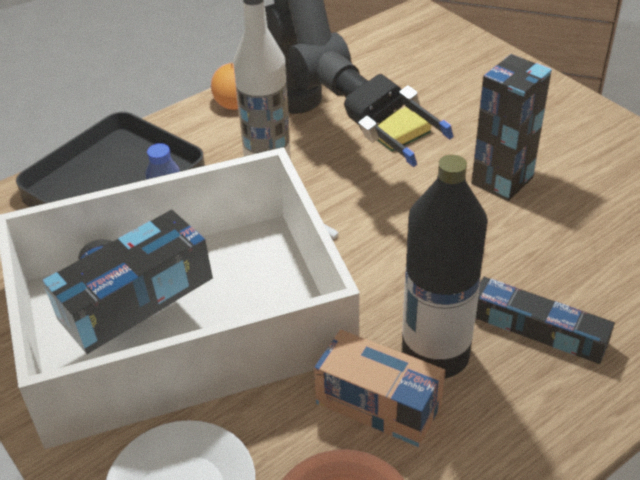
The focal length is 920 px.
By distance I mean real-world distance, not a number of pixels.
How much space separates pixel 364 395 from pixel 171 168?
17.88 inches

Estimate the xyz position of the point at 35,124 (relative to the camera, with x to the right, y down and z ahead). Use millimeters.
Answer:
(-980, -398, 3151)

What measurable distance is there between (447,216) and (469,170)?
1.574 feet

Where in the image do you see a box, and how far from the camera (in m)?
[544, 320], 1.154 m

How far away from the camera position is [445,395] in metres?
1.13

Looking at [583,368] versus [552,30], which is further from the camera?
[552,30]

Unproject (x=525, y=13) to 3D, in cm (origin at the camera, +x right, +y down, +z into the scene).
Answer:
(52.2, -57.6, 232.5)

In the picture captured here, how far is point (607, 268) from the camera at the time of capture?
4.182 ft

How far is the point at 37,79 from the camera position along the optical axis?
335.2cm

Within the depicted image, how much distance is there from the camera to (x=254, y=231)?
1346 mm

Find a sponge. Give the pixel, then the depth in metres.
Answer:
(404, 128), 1.476 metres

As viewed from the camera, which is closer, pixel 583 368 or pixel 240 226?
pixel 583 368

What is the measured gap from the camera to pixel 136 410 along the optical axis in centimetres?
109.6

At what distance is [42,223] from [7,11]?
2796 mm

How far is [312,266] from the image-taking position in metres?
1.26

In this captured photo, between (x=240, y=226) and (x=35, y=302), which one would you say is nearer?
(x=35, y=302)

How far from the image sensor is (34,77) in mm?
3363

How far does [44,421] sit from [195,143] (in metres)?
0.59

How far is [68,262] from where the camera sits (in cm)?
128.9
